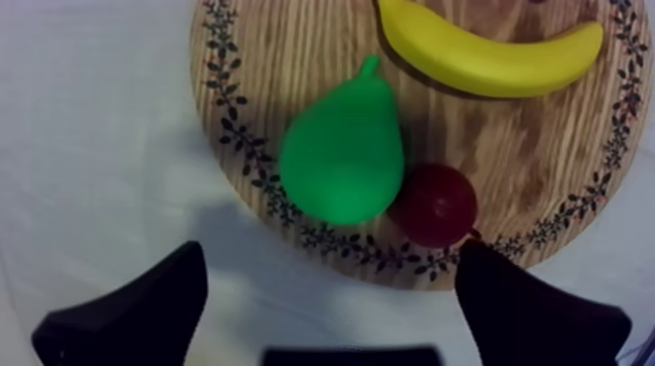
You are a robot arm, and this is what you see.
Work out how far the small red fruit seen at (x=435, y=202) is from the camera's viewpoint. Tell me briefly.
20.7 cm.
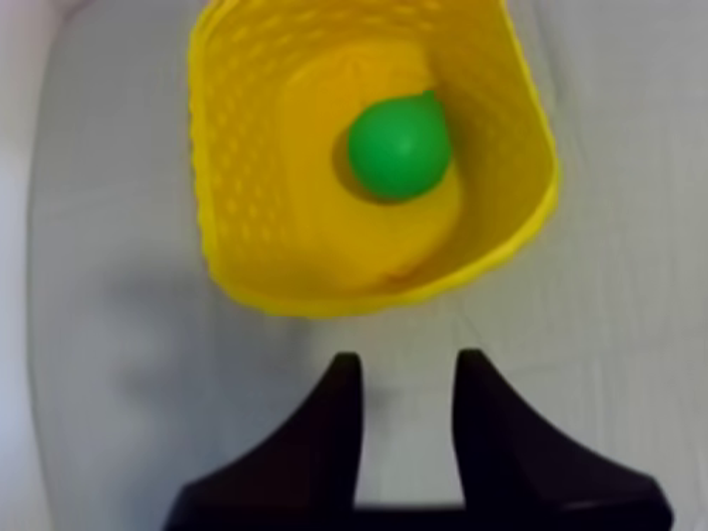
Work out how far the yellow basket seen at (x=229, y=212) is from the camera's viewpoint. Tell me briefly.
30.9 cm.
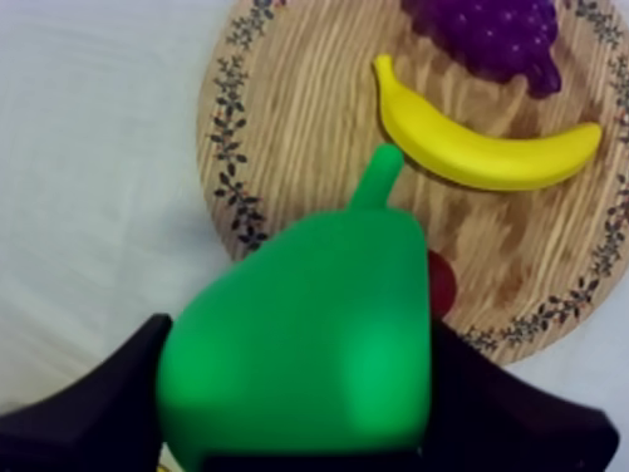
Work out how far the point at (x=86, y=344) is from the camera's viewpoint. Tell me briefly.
38.4 cm.
